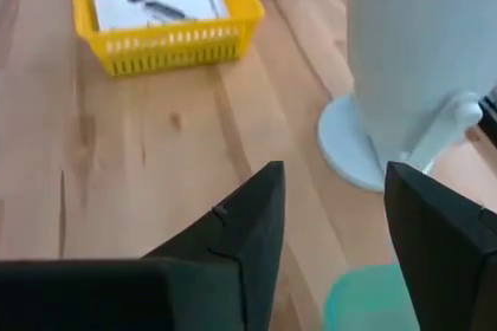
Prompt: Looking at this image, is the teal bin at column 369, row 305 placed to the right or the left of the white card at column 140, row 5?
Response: Right.

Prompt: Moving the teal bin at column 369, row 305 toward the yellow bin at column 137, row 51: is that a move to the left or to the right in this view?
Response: Left.

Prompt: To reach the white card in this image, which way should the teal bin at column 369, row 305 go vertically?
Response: Up.

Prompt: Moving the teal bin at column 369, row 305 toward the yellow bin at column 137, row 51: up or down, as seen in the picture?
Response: Up.

